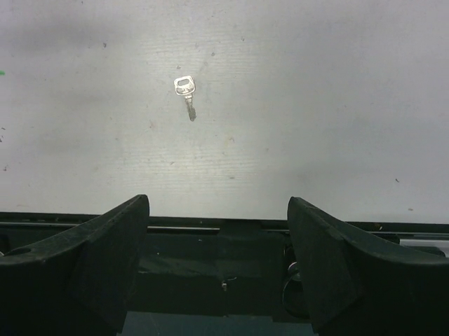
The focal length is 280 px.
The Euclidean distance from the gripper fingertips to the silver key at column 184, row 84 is 22 centimeters.
